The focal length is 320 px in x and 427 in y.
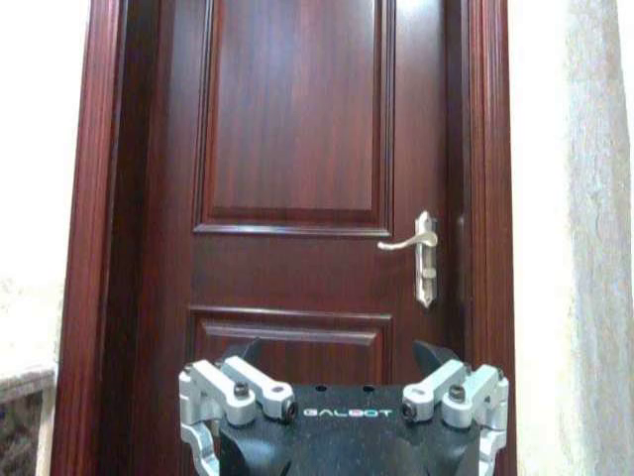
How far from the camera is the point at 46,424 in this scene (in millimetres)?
599

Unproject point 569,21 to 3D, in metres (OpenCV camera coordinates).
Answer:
(0.452, -0.297, 0.593)

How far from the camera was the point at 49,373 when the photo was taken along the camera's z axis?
580mm

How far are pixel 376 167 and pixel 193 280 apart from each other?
1.446 ft

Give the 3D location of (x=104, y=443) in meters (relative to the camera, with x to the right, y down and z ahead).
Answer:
(-0.425, 0.301, 0.620)

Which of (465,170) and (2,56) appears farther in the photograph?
(2,56)

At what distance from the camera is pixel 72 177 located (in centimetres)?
65.0

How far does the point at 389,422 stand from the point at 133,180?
0.729m

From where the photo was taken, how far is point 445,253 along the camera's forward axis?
653mm

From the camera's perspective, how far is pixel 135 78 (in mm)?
695

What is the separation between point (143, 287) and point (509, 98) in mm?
792

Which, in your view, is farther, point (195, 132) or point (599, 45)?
point (195, 132)

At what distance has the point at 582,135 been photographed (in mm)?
571

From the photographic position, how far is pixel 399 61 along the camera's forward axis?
2.343ft

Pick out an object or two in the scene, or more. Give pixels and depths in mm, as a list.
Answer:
- door handle (420, 248): 658 mm

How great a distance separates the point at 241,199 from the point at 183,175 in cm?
14.2

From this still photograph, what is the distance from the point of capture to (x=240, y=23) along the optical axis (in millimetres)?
760

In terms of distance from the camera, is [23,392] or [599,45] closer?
[23,392]
